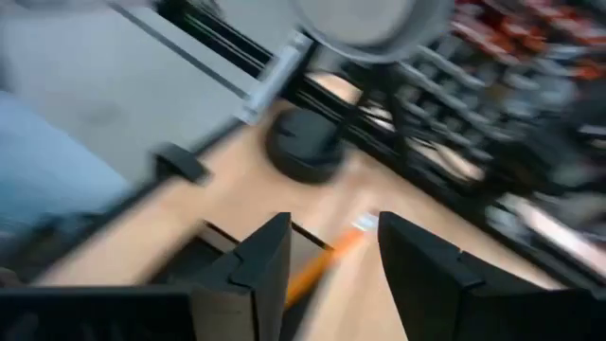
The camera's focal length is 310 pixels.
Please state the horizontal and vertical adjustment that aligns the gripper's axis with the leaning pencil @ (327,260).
0.5 cm right; 8.1 cm down

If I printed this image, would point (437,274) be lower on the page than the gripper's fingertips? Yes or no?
Yes

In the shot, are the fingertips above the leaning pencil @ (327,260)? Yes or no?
Yes

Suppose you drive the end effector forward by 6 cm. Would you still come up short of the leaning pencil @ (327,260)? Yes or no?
Yes

